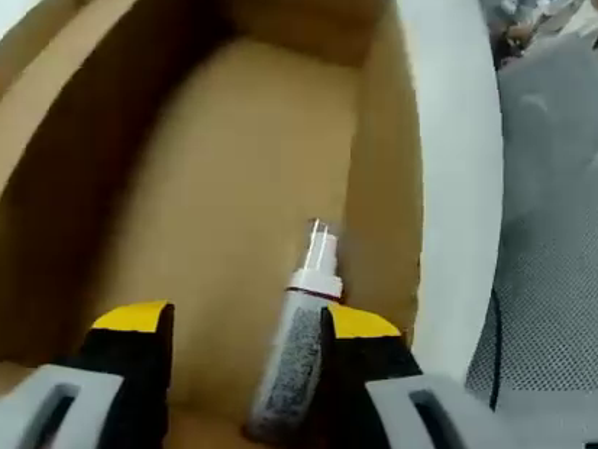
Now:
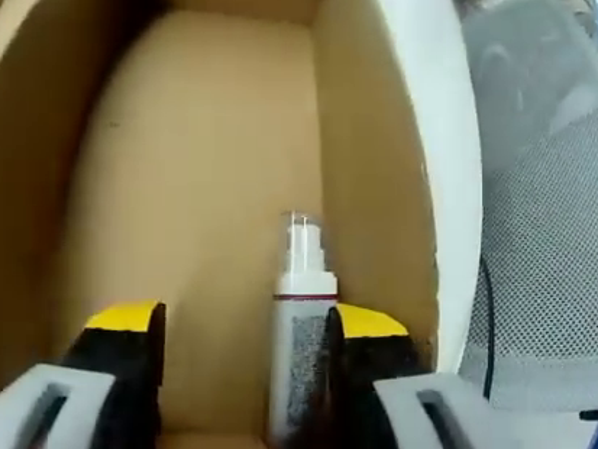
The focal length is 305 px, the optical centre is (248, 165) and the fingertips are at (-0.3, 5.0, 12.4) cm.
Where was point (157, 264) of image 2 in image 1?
[189, 261]
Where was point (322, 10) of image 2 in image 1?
[365, 53]
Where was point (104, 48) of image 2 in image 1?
[174, 64]
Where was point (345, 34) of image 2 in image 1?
[380, 77]
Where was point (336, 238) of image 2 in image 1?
[348, 250]
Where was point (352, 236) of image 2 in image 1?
[361, 248]
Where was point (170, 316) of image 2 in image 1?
[191, 309]
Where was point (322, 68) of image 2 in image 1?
[361, 105]
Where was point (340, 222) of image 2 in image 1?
[352, 237]
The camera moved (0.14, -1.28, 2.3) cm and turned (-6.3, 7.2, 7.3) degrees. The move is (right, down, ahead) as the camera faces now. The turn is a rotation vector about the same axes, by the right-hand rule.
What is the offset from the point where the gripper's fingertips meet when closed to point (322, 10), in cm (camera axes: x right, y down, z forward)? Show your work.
Match in image 1: (365, 53)
Lens distortion: too large to triangulate
Depth by eye ≈ 19.7 cm
Right of the camera ≈ 5.4 cm
Down from the camera ≈ -11.2 cm
Offset = (right, down, depth) - fingertips = (5.4, -11.2, 19.7) - (-0.3, 5.0, 12.4) = (5.7, -16.2, 7.3) cm
Between the fingers? no
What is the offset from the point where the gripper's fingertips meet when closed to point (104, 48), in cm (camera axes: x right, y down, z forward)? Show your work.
Match in image 1: (174, 64)
Lens distortion: too large to triangulate
Depth by eye ≈ 17.4 cm
Right of the camera ≈ -9.4 cm
Down from the camera ≈ -7.7 cm
Offset = (right, down, depth) - fingertips = (-9.4, -7.7, 17.4) - (-0.3, 5.0, 12.4) = (-9.1, -12.7, 5.0) cm
Between the fingers? no
